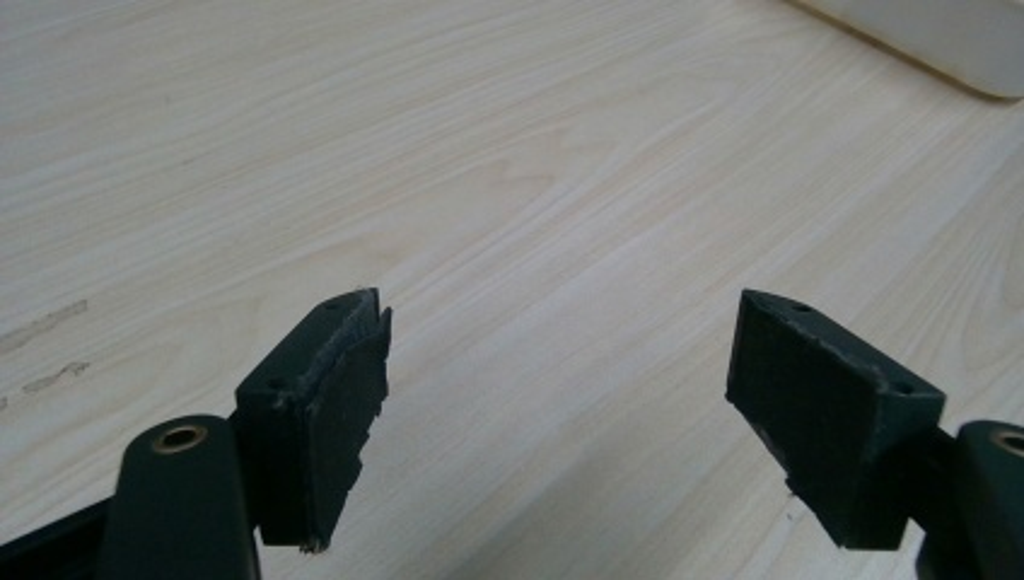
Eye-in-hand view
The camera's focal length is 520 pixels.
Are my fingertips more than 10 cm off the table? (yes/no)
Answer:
No.
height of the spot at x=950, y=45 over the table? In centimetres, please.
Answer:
Around 1.7 cm.
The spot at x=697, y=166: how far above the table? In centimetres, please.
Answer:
Around 0.0 cm.
